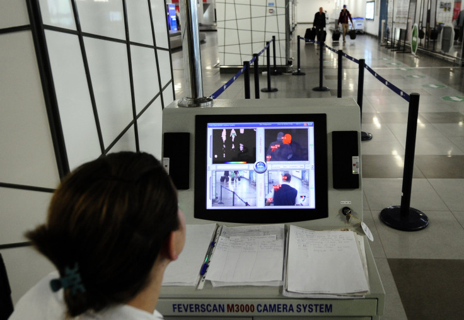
Measured from the camera, the farther of the blue hair clip near (x=69, y=281) and the paper document near (x=324, y=262) is the paper document.
The blue pen near (x=207, y=259) lies at roughly 5.6 ft from the camera.
The depth of the computer monitor is 6.2 ft.
The scene depth at point (x=299, y=159) is 6.1 ft.
